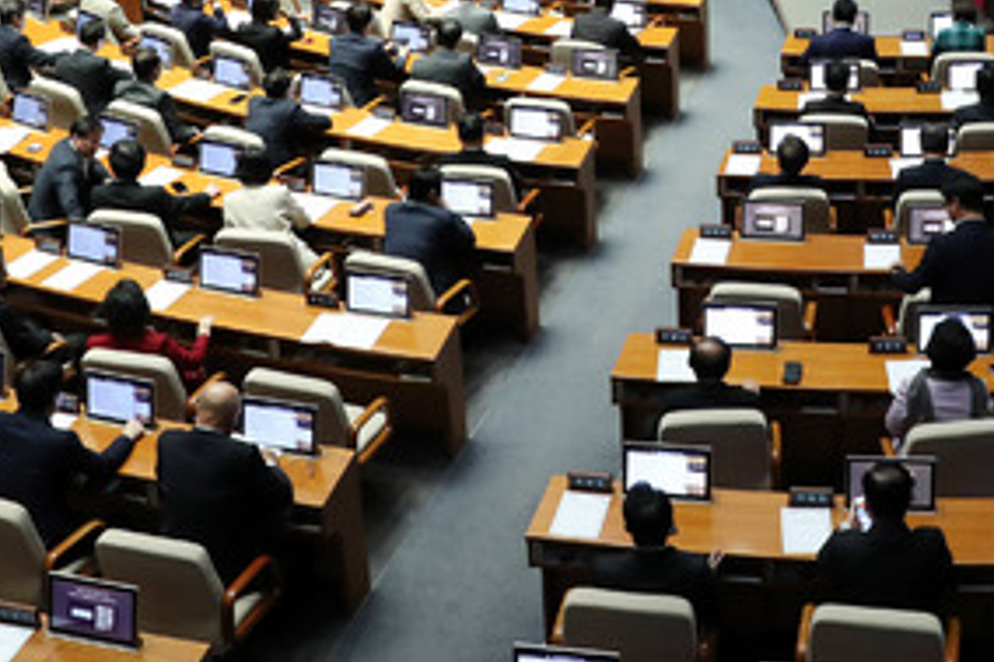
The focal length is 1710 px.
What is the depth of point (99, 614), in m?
5.953
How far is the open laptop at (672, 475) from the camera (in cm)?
673.4
